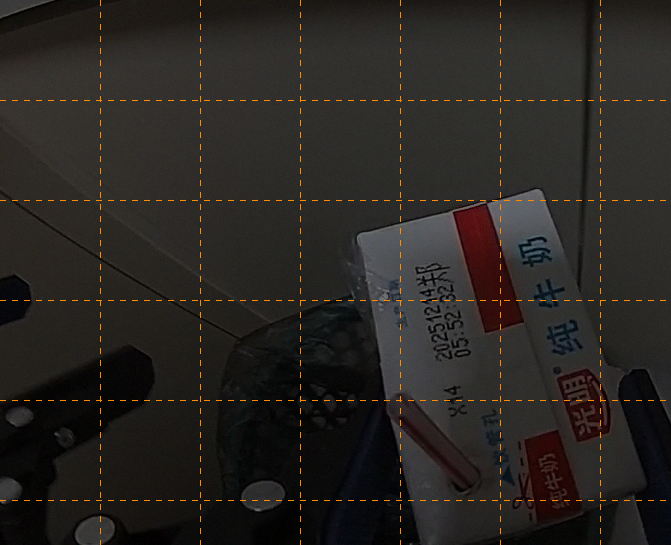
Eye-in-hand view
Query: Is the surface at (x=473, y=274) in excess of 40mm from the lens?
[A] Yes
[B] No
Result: A
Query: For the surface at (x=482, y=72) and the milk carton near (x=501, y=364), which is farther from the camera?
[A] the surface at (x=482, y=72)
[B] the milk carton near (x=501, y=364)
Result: A
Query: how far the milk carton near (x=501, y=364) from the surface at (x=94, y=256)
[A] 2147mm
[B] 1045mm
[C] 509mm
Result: C
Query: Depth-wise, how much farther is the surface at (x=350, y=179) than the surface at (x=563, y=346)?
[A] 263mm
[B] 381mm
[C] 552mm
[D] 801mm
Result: A
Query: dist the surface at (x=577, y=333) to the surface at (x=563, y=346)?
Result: 3mm
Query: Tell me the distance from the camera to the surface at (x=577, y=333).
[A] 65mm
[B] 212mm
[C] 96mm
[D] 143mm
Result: C
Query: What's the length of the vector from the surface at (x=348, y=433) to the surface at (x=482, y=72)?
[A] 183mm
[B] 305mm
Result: A
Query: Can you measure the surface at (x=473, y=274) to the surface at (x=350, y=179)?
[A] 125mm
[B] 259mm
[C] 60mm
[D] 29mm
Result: B
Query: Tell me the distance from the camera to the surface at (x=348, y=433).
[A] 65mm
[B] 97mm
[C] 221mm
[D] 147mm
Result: B
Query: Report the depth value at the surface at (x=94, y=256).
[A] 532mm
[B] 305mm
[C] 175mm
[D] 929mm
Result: A
